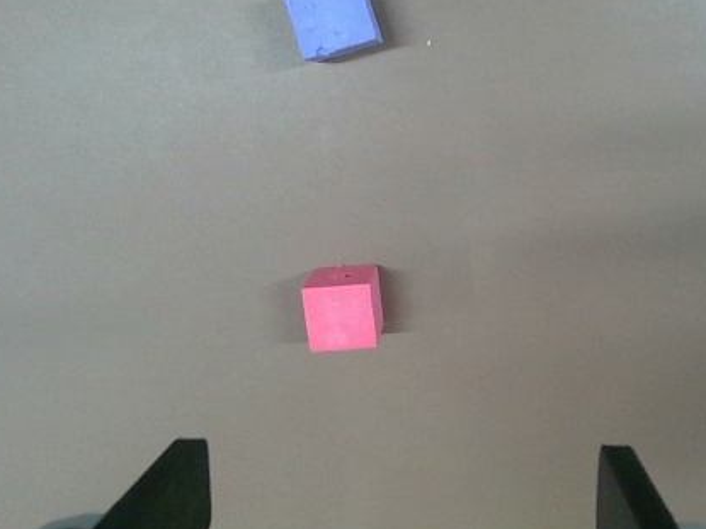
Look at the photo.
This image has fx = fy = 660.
distance camera the small foam-like cube at (329, 5)
1) 51.3cm 2) 25.4cm
1
Is the gripper going to be short of the red-pink cube at (344, 315) even after moving 100cm in the direction it points?
1) No 2) Yes
1
Gripper needs to go left or right to reach the red-pink cube at (344, 315)?
1) right 2) left
2
Relative to the gripper, how far over to the left or right is the small foam-like cube at (329, 5)?
1) 8.1cm to the left 2) 8.1cm to the right
1
How far do you have to raise or lower the gripper, in its own frame, to point straight at the small foam-like cube at (329, 5)?
1) 20.8cm down 2) 20.8cm up
2
